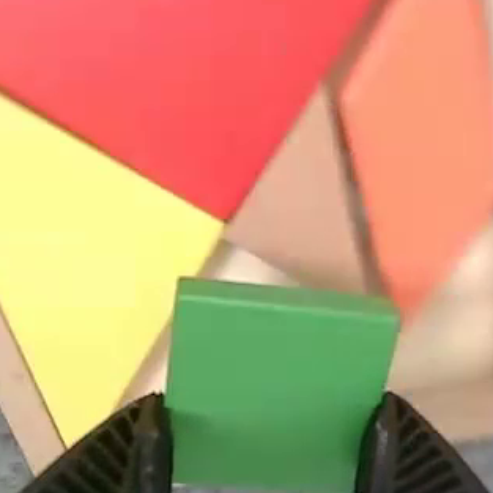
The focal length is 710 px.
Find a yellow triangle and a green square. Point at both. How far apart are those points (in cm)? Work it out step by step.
Yellow triangle: at (84, 248), depth ≈ 13.8 cm
Green square: at (278, 374), depth ≈ 12.0 cm
Difference in the image plane ≈ 4.4 cm
Depth difference = 13.8 - 12.0 = 1.8 cm
Straight-line distance = √(difference in the image plane² + depth difference²) = √(4.4² + 1.8²) = 4.8 cm
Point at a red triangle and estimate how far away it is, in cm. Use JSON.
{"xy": [178, 46], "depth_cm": 12.1}
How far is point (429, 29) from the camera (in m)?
0.12
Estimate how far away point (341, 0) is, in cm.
11.7
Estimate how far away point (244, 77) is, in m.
0.12
